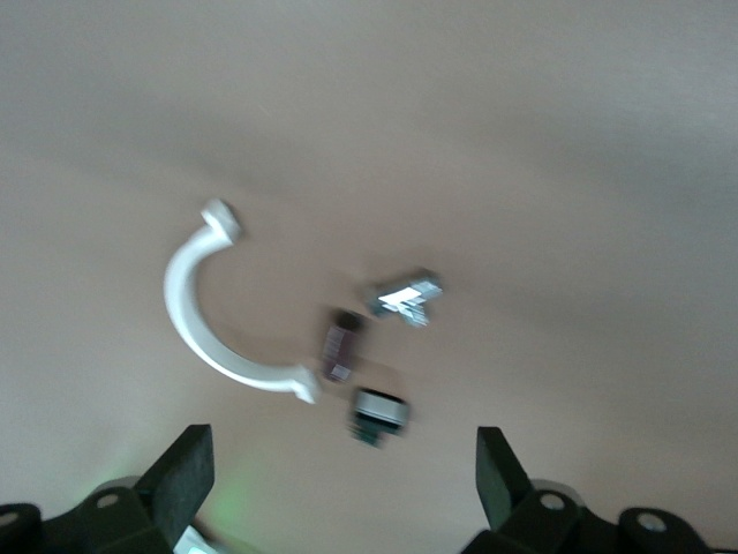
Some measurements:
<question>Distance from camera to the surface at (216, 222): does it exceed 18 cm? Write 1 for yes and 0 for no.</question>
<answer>1</answer>
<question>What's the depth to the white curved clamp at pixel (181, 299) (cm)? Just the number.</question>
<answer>39.8</answer>
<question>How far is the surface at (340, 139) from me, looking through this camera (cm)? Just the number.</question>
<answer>32.7</answer>
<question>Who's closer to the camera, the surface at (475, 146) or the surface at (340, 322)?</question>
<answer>surface at (475, 146)</answer>
